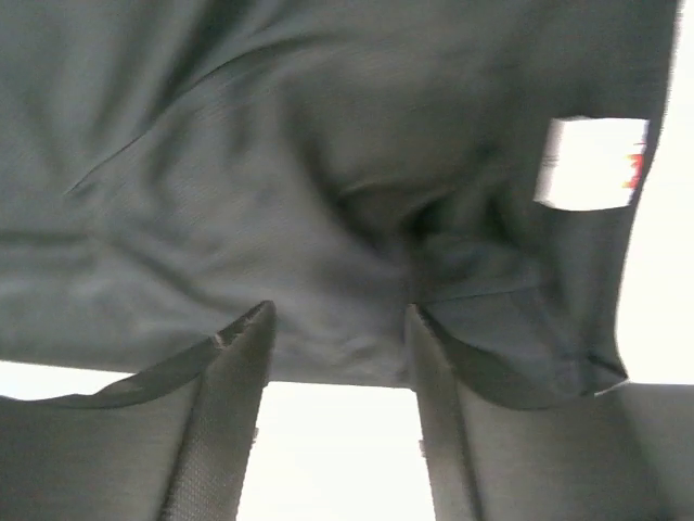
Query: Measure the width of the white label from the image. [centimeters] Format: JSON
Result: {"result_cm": 3}
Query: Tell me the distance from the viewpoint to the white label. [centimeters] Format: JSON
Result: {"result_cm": 14}
